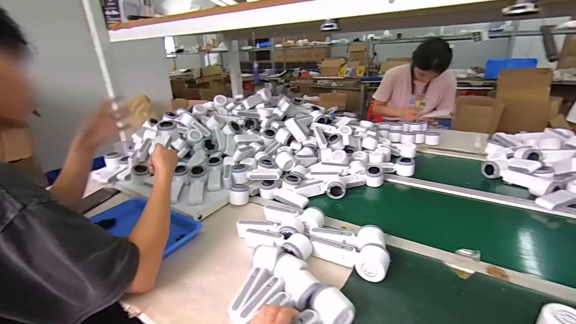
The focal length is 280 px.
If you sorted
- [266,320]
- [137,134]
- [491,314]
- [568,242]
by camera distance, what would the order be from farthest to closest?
[137,134]
[568,242]
[491,314]
[266,320]

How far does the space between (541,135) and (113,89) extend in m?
1.67

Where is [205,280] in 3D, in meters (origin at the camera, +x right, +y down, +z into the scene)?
(-0.177, 0.255, 0.603)

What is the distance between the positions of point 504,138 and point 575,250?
0.51 metres

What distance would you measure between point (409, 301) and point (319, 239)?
0.21 metres

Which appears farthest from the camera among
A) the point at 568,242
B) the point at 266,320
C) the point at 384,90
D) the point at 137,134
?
the point at 384,90

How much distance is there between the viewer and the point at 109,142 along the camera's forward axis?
46.09 inches

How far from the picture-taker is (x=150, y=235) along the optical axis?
0.56 m

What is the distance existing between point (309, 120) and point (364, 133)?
0.770ft

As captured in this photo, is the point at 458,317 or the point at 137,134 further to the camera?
the point at 137,134

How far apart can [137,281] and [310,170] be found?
0.62 metres

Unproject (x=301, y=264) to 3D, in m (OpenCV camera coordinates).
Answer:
(0.027, 0.198, 0.543)

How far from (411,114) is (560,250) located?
2.969 ft

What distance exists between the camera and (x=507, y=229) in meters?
0.84

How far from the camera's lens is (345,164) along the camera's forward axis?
976mm

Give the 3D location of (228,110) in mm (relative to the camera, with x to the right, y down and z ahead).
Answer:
(-266, -231, 1243)

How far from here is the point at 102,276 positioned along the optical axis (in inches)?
18.62

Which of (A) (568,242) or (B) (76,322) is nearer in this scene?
(B) (76,322)

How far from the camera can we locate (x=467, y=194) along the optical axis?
873mm

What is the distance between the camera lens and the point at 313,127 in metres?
1.14

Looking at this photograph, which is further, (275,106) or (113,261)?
(275,106)

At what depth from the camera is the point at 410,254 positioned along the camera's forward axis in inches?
24.33

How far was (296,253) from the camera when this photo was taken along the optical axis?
0.59 m
